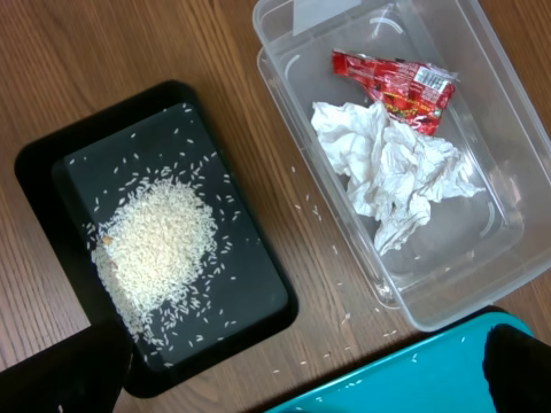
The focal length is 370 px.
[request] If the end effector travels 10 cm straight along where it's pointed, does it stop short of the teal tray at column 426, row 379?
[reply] yes
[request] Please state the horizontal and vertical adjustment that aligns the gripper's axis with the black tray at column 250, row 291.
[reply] 6.3 cm to the left; 18.6 cm down
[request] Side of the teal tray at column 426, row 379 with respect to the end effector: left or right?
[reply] right
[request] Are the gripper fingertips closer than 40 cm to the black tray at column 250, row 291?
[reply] yes
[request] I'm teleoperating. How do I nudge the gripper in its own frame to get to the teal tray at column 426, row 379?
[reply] 13.1 cm to the right; 28.3 cm down; 21.8 cm forward
